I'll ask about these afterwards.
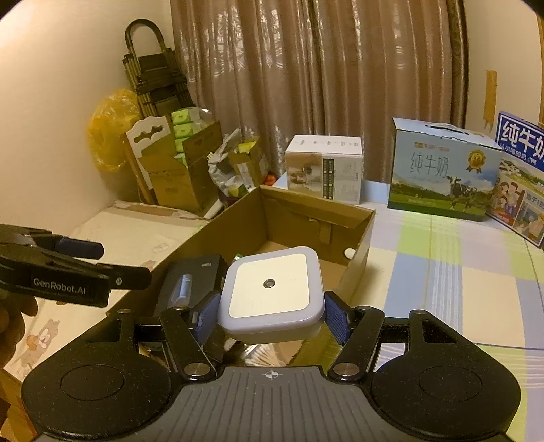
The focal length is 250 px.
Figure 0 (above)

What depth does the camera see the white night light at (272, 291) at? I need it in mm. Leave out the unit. 130
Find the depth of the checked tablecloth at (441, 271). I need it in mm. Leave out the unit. 400
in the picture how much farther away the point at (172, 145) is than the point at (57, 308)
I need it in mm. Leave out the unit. 564
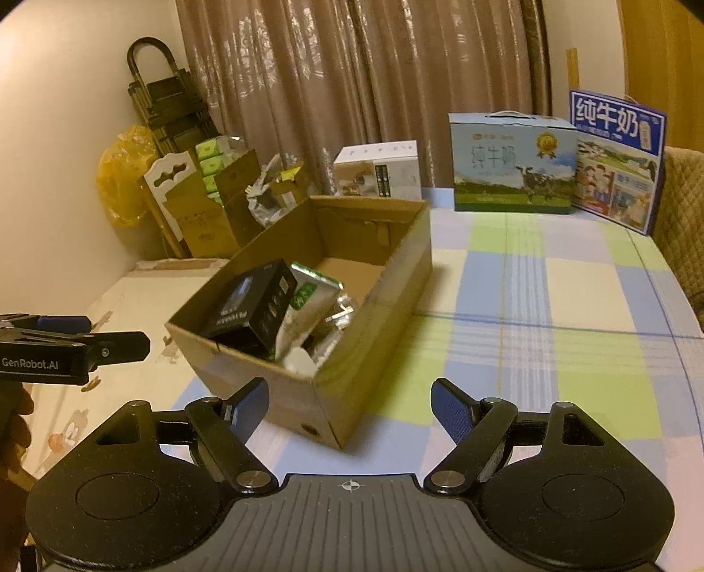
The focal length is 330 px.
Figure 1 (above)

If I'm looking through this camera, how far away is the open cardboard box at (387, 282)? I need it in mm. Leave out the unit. 349
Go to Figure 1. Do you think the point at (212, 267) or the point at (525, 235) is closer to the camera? point at (525, 235)
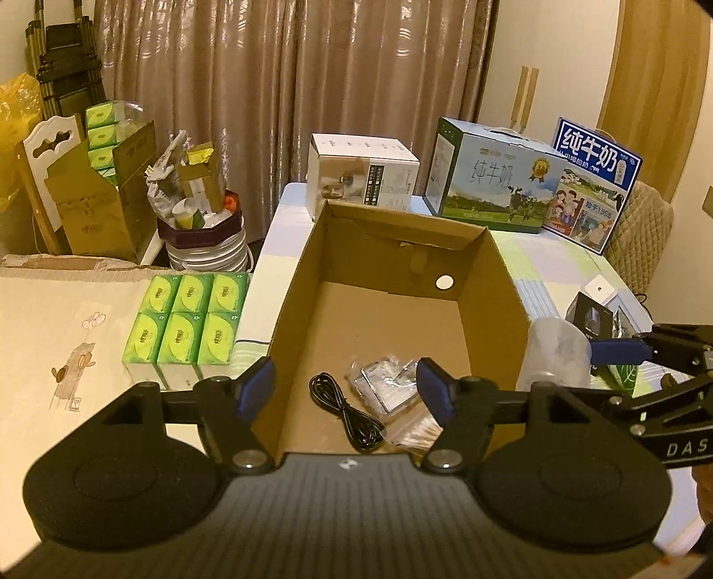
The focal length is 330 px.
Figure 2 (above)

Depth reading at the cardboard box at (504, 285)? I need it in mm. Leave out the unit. 329
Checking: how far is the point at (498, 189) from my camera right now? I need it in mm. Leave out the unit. 608
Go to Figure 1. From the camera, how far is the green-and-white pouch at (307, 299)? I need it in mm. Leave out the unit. 438
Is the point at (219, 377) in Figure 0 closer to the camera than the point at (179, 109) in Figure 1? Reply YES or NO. YES
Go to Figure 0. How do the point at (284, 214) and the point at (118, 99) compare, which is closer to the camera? point at (284, 214)
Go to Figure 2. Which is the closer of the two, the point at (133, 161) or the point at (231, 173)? point at (133, 161)
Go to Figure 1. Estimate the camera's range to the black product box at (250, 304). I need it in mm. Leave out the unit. 340
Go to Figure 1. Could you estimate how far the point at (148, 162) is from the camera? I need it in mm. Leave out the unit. 1238
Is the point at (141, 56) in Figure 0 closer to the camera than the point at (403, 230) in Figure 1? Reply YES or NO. NO
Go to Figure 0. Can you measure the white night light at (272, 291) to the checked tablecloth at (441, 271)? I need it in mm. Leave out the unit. 423
